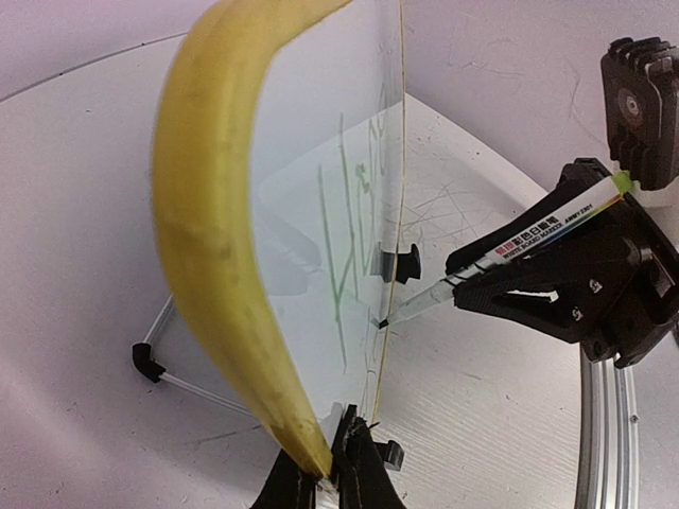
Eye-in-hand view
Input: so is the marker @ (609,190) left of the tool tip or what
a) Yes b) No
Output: b)
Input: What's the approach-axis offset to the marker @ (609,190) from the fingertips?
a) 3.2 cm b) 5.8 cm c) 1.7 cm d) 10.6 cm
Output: b)
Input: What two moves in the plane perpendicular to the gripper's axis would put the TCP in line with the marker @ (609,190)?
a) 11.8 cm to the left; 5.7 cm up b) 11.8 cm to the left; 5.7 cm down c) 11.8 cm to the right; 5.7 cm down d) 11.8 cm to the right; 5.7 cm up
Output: d)
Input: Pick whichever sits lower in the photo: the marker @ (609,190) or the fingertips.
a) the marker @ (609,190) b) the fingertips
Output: b)
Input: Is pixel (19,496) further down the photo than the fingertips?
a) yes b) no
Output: a)
